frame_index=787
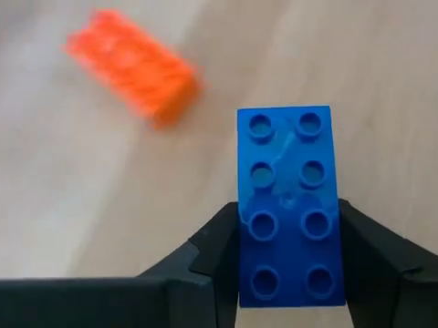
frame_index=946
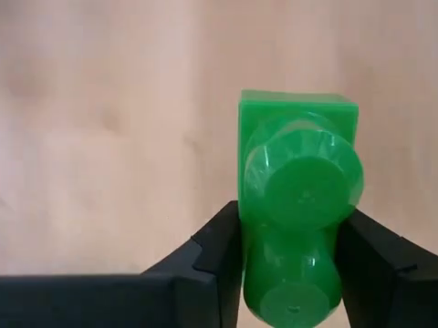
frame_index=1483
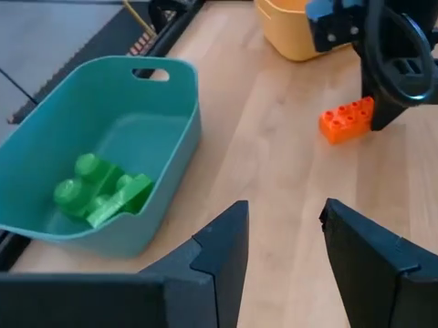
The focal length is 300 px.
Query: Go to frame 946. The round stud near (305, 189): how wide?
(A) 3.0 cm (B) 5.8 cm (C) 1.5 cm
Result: (A) 3.0 cm
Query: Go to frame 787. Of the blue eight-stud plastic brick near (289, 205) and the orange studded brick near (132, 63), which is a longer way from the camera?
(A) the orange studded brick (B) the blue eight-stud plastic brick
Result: (A) the orange studded brick
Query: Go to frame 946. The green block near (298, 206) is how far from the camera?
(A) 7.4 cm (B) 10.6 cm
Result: (A) 7.4 cm
